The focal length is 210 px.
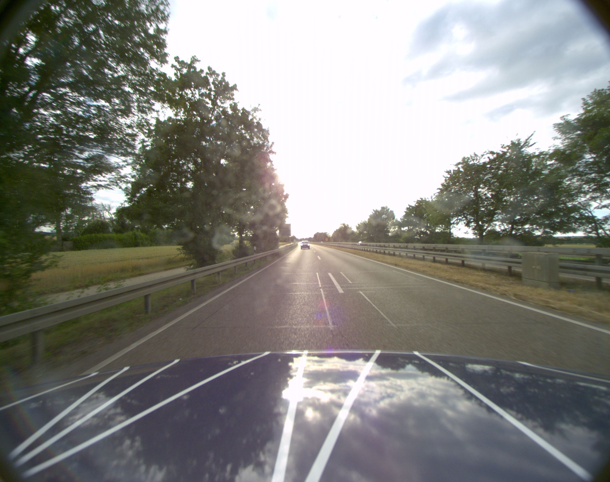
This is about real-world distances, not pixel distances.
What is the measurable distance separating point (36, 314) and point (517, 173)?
3300 centimetres

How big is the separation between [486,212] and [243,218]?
24.7m

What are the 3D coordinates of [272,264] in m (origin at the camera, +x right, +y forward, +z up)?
(-2.42, 15.46, -1.55)

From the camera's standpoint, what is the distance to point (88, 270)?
45.4ft

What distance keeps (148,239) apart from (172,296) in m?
50.6

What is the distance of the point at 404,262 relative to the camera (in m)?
14.3

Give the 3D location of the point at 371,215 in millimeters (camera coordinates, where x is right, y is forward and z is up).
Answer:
(18195, 60127, 7801)

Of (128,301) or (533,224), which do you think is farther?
(533,224)

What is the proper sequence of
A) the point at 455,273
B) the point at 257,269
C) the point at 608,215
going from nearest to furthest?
the point at 455,273 < the point at 257,269 < the point at 608,215

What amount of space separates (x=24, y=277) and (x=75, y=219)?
2.10 metres

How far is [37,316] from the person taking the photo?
490cm

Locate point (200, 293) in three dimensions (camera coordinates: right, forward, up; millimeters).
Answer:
(-3788, 7709, -1816)

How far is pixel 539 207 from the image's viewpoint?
23436mm

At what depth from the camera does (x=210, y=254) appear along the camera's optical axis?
12.7 m

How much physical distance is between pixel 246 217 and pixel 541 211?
2998cm

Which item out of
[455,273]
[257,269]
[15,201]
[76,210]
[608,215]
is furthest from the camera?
[608,215]

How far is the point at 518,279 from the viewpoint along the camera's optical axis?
8550 millimetres

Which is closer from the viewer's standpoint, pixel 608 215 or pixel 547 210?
pixel 608 215

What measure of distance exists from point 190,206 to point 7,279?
21.4 ft

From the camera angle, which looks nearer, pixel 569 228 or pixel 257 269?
pixel 257 269

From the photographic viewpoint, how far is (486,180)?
72.6ft

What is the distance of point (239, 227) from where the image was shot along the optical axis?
2283 cm

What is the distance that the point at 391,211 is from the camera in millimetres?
57244
